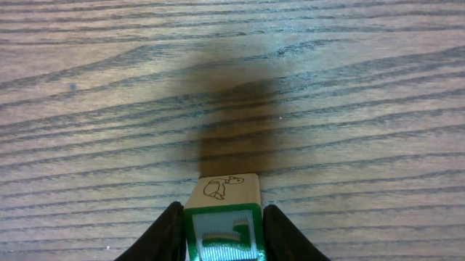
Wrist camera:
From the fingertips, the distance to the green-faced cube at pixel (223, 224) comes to 0.4in.
